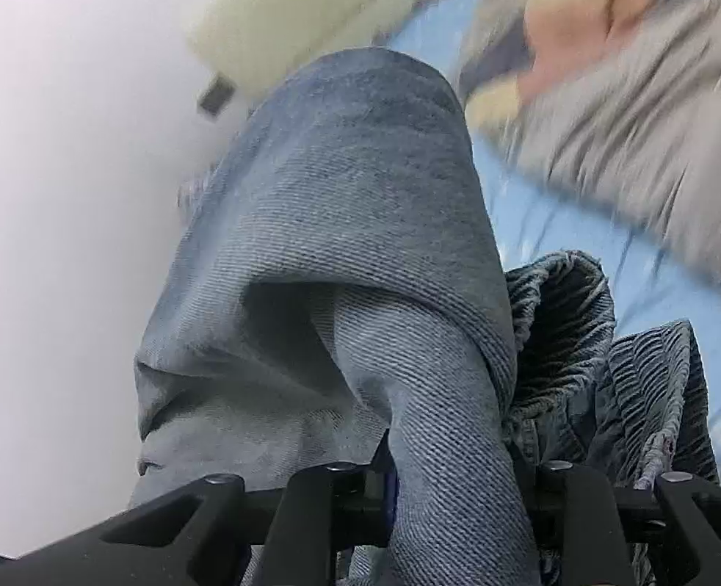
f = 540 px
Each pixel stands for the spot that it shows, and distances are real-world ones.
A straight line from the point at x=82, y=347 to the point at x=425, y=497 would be 1.43 meters long.
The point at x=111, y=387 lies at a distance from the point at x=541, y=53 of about 1.24 meters.
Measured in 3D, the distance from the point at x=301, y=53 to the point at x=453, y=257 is 1.61 meters.
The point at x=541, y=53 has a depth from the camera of 0.66 meters.
